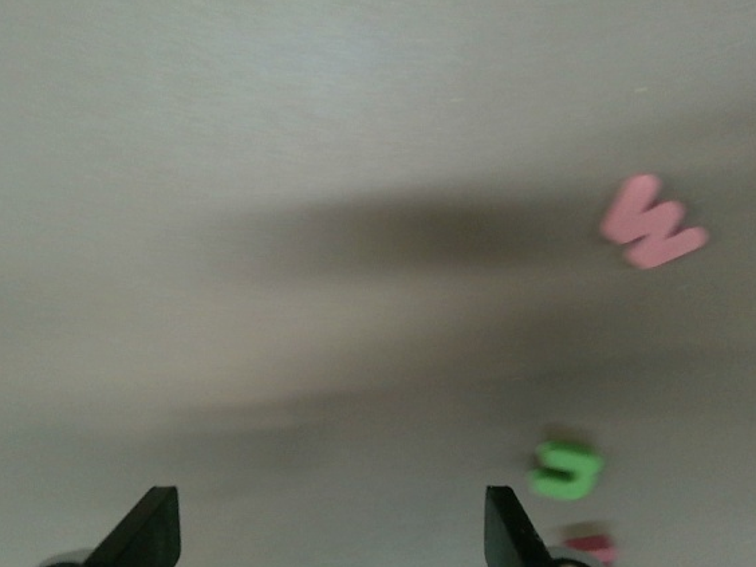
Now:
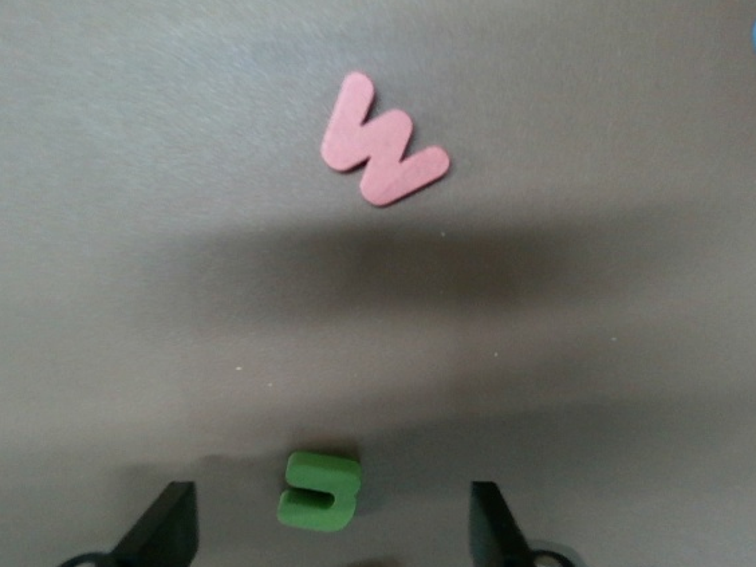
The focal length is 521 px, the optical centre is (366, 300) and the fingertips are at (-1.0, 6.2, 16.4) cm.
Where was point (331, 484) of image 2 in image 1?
[575, 466]
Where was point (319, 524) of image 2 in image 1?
[560, 494]
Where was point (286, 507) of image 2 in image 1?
[535, 480]
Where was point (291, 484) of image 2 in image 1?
[543, 465]
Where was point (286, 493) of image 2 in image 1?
[536, 471]
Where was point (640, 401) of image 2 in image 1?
out of view
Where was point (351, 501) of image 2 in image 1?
[589, 479]
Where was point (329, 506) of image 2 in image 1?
[570, 481]
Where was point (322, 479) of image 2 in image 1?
[568, 462]
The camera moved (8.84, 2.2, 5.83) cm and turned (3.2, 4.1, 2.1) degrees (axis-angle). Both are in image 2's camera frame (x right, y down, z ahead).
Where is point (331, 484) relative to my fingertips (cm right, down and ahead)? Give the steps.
In image 1: (575, 466)
Lens distortion: small
Without the rotation = (575, 466) rotated by (-3.2, -4.1, -2.1) degrees = (543, 487)
Parallax in x = 543 - 331 = 212 px
Pixels from centre = 543 - 366 = 177 px
Depth = (focal length * move right - pixels from centre * move ahead) / parallax = (521 * 8.84 - 177 * 5.83) / 212 = (4605.64 - 1031.91) / 212 = 3573.73 / 212 = 16.9 cm
Right of the camera = (x - centre x) * depth / focal length = (331 - 366) * 16.9 / 521 = -1.1 cm
Down from the camera = (y - centre y) * depth / focal length = (484 - 300) * 16.9 / 521 = 6.0 cm
Offset = (right, down, depth) - fingertips = (-1.1, 6.0, 16.9) - (-1.0, 6.2, 16.4) = (-0.1, -0.2, 0.5) cm
Would closing now pinch that exact spot? yes
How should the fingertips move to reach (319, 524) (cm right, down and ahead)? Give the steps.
In image 1: (560, 494)
Lens distortion: small
Without the rotation = (560, 494) rotated by (-3.2, -4.1, -2.1) degrees = (530, 516)
Parallax in x = 530 - 319 = 211 px
Pixels from centre = 530 - 366 = 164 px
Depth = (focal length * move right - pixels from centre * move ahead) / parallax = (521 * 8.84 - 164 * 5.83) / 211 = (4605.64 - 956.12) / 211 = 3649.52 / 211 = 17.3 cm
Right of the camera = (x - centre x) * depth / focal length = (319 - 366) * 17.3 / 521 = -1.6 cm
Down from the camera = (y - centre y) * depth / focal length = (524 - 300) * 17.3 / 521 = 7.4 cm
Offset = (right, down, depth) - fingertips = (-1.6, 7.4, 17.3) - (-1.0, 6.2, 16.4) = (-0.6, 1.2, 0.9) cm
Would closing now pinch that exact spot? maybe
